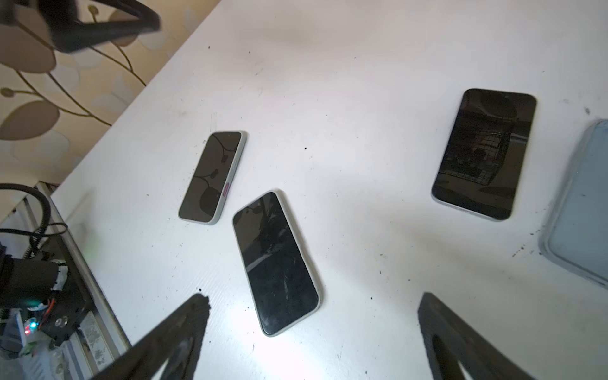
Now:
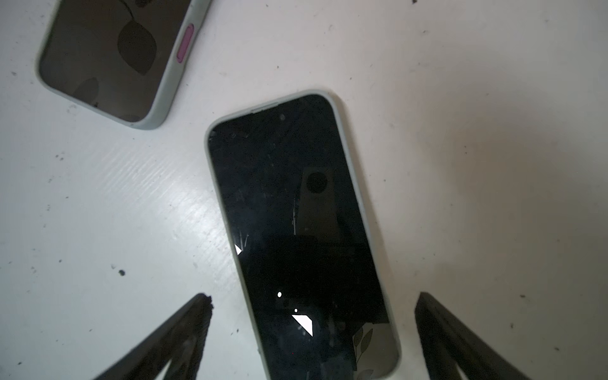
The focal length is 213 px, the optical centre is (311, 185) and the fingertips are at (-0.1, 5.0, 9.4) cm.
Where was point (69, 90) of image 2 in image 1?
[187, 217]
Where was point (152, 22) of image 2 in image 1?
[216, 184]
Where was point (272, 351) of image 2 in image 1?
[261, 308]
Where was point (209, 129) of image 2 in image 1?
[233, 216]
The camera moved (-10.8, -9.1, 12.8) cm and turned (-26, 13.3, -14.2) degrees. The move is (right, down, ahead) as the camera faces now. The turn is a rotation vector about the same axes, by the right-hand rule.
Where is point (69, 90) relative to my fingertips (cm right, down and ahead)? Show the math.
Same point in image 1: (187, 217)
Lens distortion: small, but non-square pixels can throw off triangulation
Depth ≈ 11.7 cm
Right of the camera ≈ -13.3 cm
Down from the camera ≈ -4.9 cm
From the fingertips = (right, down, depth) - fingertips = (-13.3, -4.9, 11.7) - (-0.1, 5.0, 9.4) = (-13.2, -9.9, 2.3) cm
Between the fingers? no
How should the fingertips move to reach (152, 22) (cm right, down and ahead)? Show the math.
Same point in image 1: (216, 184)
Lens distortion: small, but non-square pixels can throw off triangulation
Depth ≈ 11.6 cm
Right of the camera ≈ -8.7 cm
Down from the camera ≈ -8.3 cm
From the fingertips = (right, down, depth) - fingertips = (-8.7, -8.3, 11.6) - (-0.1, 5.0, 9.4) = (-8.6, -13.3, 2.2) cm
Between the fingers? no
